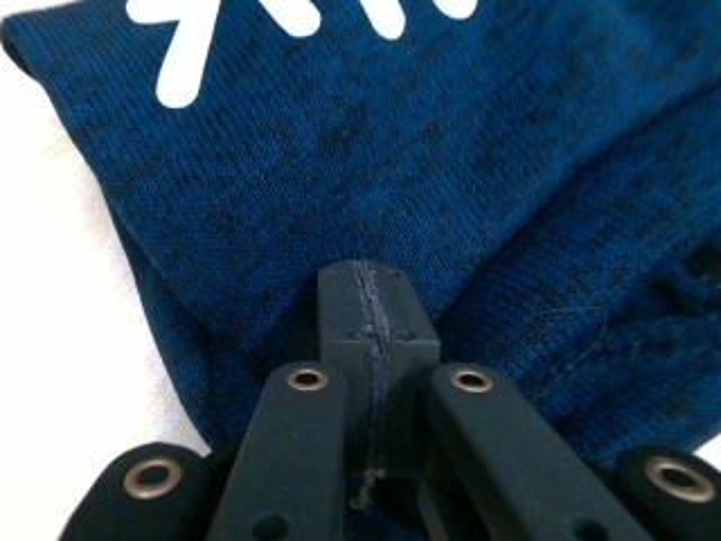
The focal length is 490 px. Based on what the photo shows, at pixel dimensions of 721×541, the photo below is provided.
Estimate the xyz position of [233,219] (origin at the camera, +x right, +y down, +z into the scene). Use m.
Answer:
(-0.026, -0.010, 0.099)

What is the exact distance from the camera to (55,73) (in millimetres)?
87

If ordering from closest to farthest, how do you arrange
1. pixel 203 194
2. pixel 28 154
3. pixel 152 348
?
pixel 203 194 → pixel 152 348 → pixel 28 154

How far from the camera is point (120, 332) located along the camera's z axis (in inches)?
4.88

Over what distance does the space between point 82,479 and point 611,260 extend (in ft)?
0.45

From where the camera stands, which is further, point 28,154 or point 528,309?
point 28,154

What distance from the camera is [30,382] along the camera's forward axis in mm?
117

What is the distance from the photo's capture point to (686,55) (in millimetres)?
154

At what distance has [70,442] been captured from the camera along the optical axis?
0.11 m

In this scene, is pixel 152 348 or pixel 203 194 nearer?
pixel 203 194

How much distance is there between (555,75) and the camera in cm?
14.4

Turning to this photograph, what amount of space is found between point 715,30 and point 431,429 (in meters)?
0.16

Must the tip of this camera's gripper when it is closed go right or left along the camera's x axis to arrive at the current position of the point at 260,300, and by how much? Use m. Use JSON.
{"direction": "left", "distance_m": 0.020}

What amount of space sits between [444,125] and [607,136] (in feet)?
0.16

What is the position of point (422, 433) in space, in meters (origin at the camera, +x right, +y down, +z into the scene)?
(0.010, 0.026, 0.079)

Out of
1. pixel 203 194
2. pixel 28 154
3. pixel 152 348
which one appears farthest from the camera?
pixel 28 154

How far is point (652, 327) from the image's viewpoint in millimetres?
122

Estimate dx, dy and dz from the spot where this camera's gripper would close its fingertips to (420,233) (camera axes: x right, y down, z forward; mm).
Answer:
(15, -16, 5)

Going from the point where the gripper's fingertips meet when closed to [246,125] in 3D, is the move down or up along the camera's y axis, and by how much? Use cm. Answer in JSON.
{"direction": "up", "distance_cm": 3.8}

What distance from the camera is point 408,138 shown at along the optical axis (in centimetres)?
12.2

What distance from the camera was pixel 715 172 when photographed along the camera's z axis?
135mm

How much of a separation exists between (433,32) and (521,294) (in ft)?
0.23

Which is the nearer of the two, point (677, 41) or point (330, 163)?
point (330, 163)

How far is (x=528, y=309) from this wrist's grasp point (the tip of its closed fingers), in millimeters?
39

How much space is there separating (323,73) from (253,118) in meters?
0.04

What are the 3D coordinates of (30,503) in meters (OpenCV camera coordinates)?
(-0.077, 0.055, 0.107)
